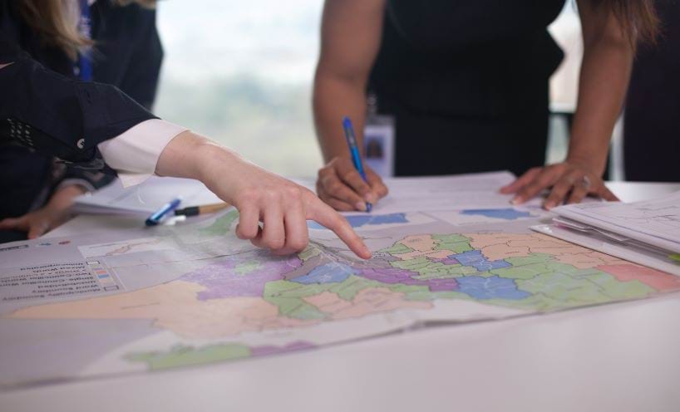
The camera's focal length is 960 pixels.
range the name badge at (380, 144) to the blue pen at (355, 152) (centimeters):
51.0
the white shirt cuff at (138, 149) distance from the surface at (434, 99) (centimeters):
64.1
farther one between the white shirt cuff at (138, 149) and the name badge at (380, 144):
name badge
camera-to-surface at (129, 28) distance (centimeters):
138.2
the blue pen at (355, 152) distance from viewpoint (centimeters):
118.1
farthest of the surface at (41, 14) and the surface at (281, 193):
surface at (41, 14)
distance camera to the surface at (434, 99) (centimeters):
148.7
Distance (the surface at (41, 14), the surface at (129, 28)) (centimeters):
21.9
